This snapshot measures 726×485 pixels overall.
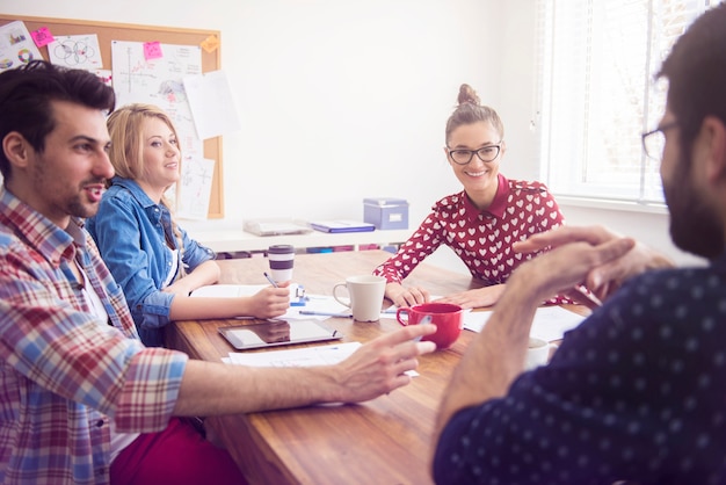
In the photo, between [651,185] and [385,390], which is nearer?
[385,390]

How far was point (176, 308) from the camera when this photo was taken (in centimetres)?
156

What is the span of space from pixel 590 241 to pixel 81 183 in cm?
98

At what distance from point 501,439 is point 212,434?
2.96ft

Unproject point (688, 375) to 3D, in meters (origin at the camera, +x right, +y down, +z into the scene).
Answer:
(0.28, 0.11, 0.54)

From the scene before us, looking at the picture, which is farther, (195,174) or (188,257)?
(195,174)

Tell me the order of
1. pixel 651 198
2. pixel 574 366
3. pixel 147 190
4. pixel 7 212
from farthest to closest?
1. pixel 651 198
2. pixel 147 190
3. pixel 7 212
4. pixel 574 366

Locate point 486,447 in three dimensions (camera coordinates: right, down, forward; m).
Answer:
(0.13, 0.21, 0.63)

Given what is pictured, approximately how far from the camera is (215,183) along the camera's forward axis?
347 centimetres

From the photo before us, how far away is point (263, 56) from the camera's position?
352 centimetres

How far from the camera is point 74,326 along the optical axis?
100 centimetres

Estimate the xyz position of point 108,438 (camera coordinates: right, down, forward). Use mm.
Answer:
(-473, 363, 1157)

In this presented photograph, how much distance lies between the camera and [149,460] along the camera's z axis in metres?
1.21

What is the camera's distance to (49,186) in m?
1.23

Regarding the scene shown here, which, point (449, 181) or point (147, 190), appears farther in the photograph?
point (449, 181)

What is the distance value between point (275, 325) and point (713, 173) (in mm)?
1035

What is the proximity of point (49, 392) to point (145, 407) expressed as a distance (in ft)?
0.74

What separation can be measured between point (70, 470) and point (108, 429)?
92mm

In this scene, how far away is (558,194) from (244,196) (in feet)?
5.95

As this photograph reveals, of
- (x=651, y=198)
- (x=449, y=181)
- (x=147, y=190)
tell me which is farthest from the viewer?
(x=449, y=181)

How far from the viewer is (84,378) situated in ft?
3.19

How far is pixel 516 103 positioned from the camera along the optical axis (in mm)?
3920

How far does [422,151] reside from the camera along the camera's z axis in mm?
3967
